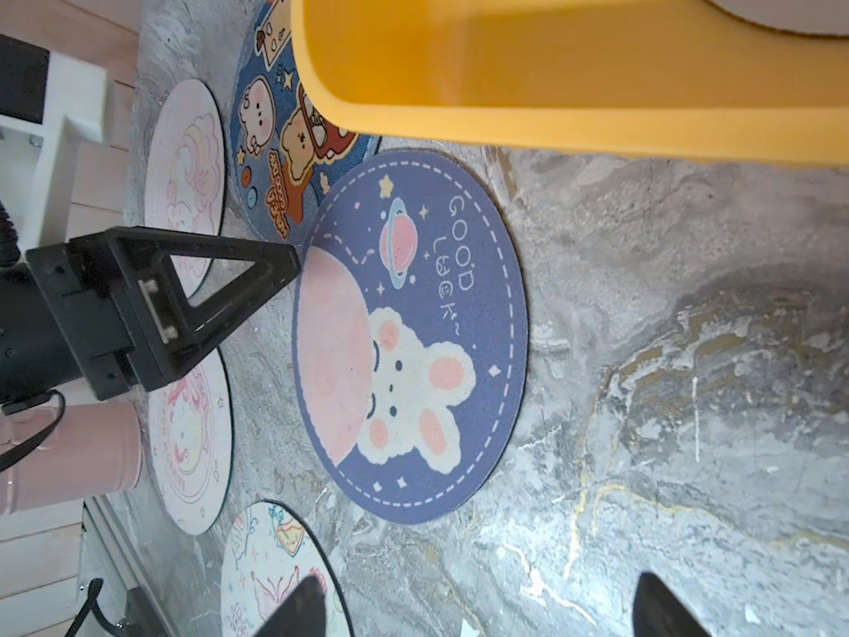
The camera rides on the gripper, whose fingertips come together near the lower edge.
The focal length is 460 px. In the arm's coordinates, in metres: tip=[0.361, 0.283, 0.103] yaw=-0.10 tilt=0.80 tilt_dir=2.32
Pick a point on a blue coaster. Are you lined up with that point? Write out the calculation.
Blue coaster: pixel (292, 155)
Spot straight below the gripper: (642, 498)
Error right in the image ≈ -0.232 m
Error up in the image ≈ 0.173 m
Image right, in the arm's axes = (cos(yaw), sin(yaw)) = (cos(-0.10), sin(-0.10)) = (0.995, -0.100)
Image up, in the arm's axes = (-sin(yaw), cos(yaw)) = (0.100, 0.995)
Move = error right × image right + error up × image up = -0.232 × (0.995, -0.100) + 0.173 × (0.100, 0.995) = (-0.214, 0.195) m
Goal = tip + move = (0.361, 0.283) + (-0.214, 0.195) = (0.147, 0.478) m
Length of the move = √((-0.214)² + 0.195²) = 0.290 m
Lined up (within 0.02 m)? 0.290 ≥ 0.02, so no
